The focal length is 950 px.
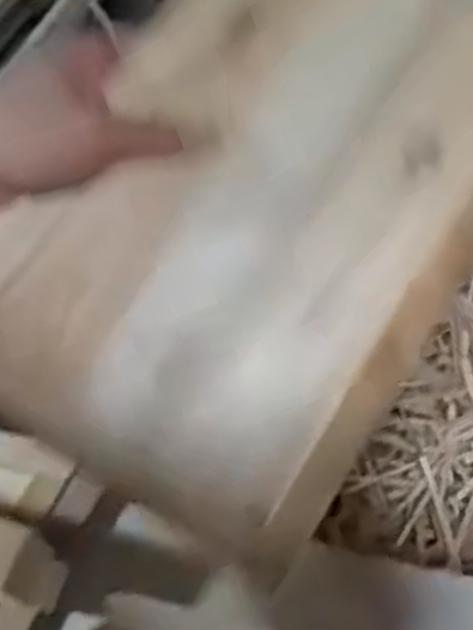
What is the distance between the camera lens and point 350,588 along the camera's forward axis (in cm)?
62.1

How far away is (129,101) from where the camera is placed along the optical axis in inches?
20.87

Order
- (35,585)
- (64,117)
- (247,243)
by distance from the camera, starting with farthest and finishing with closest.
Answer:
(35,585) → (247,243) → (64,117)

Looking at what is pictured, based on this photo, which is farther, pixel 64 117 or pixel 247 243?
pixel 247 243

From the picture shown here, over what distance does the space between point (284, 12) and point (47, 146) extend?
6.26 inches

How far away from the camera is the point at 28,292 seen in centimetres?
51.4

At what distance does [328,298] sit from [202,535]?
14.7 centimetres

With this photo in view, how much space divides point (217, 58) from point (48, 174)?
117 mm

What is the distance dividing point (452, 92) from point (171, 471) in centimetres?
25.9

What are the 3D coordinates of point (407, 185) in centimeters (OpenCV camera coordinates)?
(9.8, -7.4, 53.1)

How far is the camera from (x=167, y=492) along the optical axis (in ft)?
1.68

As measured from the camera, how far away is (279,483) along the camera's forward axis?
51.6 centimetres

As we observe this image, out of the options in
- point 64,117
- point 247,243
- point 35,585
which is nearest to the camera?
point 64,117

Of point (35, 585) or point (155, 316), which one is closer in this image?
point (155, 316)

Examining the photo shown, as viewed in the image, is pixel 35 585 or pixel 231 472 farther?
pixel 35 585

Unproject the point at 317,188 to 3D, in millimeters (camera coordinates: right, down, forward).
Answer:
(46, -71, 530)

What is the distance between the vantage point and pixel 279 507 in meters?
0.51

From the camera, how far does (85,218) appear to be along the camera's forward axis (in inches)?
20.16

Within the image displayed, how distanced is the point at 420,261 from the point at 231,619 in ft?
0.78

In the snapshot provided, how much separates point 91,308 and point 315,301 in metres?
0.12

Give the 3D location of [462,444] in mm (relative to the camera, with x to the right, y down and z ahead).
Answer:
(312, 178, 1285)

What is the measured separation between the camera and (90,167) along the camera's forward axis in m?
0.50

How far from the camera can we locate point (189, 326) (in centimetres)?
53.1
